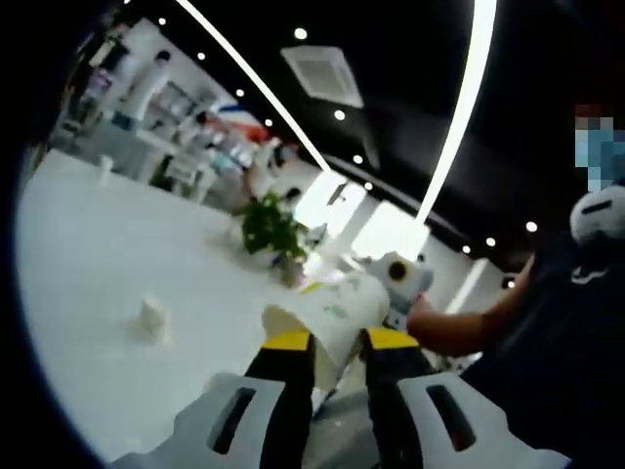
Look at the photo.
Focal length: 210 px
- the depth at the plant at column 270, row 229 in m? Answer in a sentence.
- The distance from the camera to the plant at column 270, row 229 comes out to 0.82 m.
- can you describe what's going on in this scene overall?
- a gripper with black and yellow fingertips is at a long white table in a bright room with a dark ceiling and strips of light. a person in a dark shirt is on the right with an arm reaching toward the middle, and there's a green plant on the table. more people and some furniture are blurry in the background, and the whole view is tilted.
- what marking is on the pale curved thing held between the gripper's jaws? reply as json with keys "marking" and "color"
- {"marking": "faint printed patches", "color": "green"}
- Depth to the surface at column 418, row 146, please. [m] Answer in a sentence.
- The surface at column 418, row 146 appears at a camera distance of 2.84 m.
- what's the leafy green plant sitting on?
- the plant is on the long white table.
